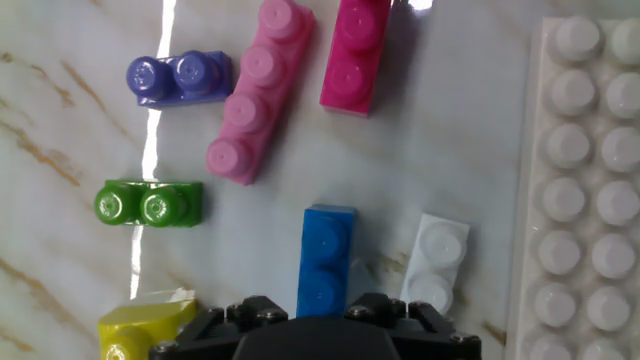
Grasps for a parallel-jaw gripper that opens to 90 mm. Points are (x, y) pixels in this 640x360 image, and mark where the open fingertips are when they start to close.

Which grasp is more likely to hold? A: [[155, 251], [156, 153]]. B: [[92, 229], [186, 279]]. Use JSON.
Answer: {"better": "A", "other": "misses"}

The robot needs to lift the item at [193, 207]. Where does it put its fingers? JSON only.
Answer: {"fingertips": [[156, 238], [157, 167]]}

